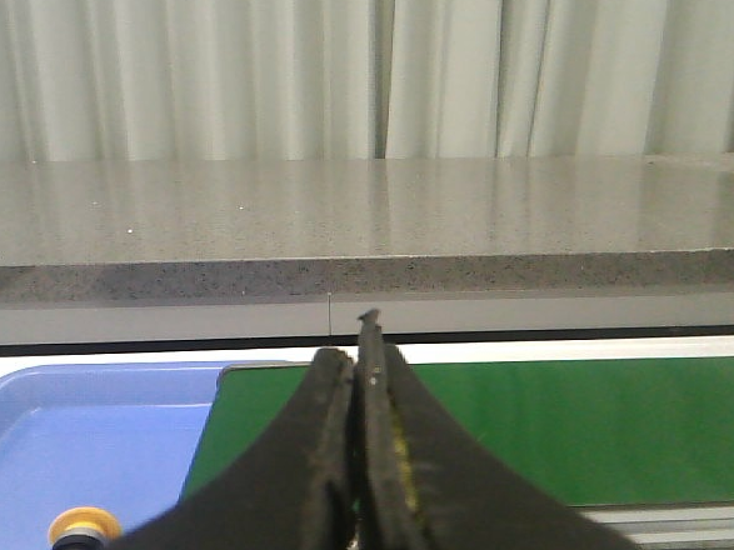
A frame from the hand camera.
Q1. How far is the blue tray at column 69, row 435 from where the picture was taken (centimeters)? No need to be exact. Just the number.
A1. 48

Q2. The blue tray at column 69, row 435 to the spot at column 78, row 404, how far (centimeters)? No need to be exact. Just the number.
A2. 4

Q3. is the spot at column 480, row 520 more distant from the lens than the spot at column 309, row 153
Reply YES or NO.
A3. NO

Q4. What distance separates the spot at column 250, row 139 from the spot at column 309, row 153 (centimeters)? No need to be exact. Just the number.
A4. 12

Q5. Depth to the spot at column 78, row 404, please. Give it in centimeters. No need to be exact. Just the number.
A5. 51

Q6. Where along the depth axis is the spot at column 475, row 316, counting from the camera (centimeters)? No need to be exact. Just the number.
A6. 63

Q7. Can you tell how far the spot at column 250, row 139 is from the camera (centimeters)? No need to be exact. Just the number.
A7. 118

